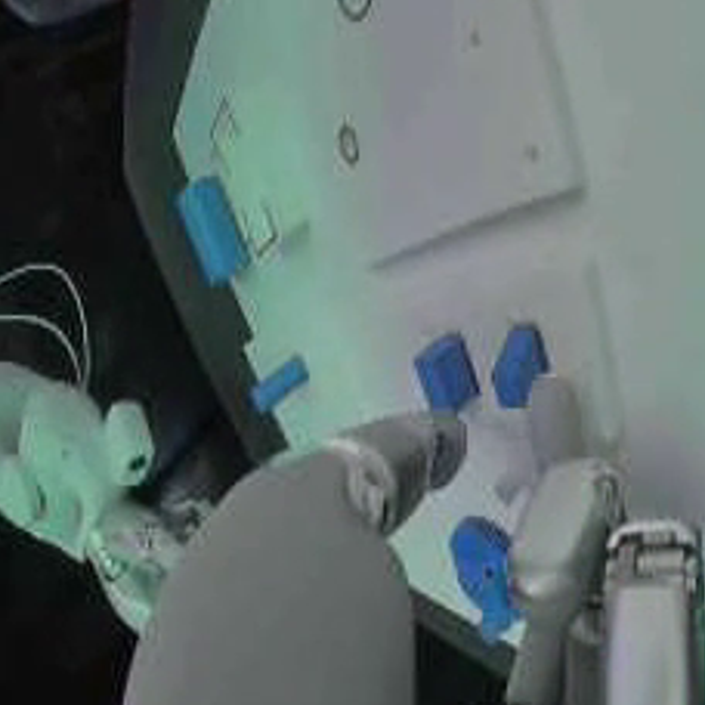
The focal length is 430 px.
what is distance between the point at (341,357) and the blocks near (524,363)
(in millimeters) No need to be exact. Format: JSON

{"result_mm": 153}

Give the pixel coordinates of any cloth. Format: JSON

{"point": null}

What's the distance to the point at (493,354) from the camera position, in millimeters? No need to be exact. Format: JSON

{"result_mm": 147}

